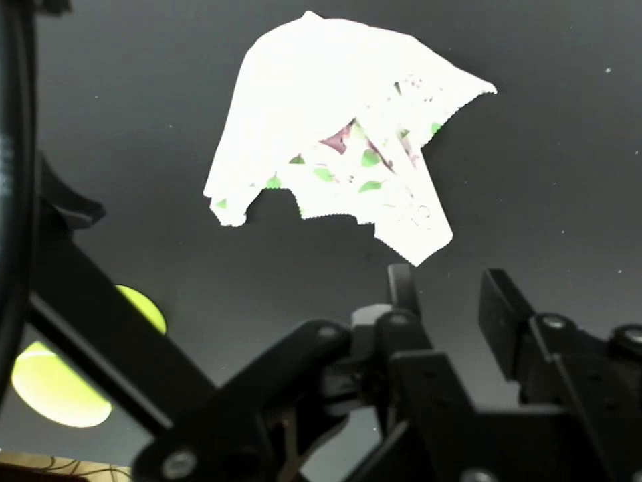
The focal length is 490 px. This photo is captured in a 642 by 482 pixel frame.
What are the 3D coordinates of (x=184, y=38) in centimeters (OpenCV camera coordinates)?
(-9.4, -14.1, 35.1)

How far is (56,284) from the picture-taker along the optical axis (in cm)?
17.1

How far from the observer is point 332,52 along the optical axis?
0.32 metres

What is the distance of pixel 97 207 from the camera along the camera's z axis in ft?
0.61

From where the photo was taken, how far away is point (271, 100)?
345 millimetres

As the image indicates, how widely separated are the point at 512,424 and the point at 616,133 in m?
0.29

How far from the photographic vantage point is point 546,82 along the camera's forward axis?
1.008 ft

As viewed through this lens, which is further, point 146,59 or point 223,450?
point 146,59

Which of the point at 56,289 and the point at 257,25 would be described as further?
the point at 257,25

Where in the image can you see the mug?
(63, 388)

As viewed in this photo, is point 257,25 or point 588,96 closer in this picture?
point 588,96

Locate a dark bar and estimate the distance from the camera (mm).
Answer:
[113, 335], 179 mm

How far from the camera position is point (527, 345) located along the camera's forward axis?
0.410 ft

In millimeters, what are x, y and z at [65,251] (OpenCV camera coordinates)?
(-88, 4, 178)

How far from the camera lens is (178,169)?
0.41m

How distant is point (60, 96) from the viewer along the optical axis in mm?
399

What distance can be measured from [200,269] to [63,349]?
0.28 meters

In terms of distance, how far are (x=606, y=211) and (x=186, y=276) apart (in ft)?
1.17

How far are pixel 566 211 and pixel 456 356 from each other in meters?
0.17
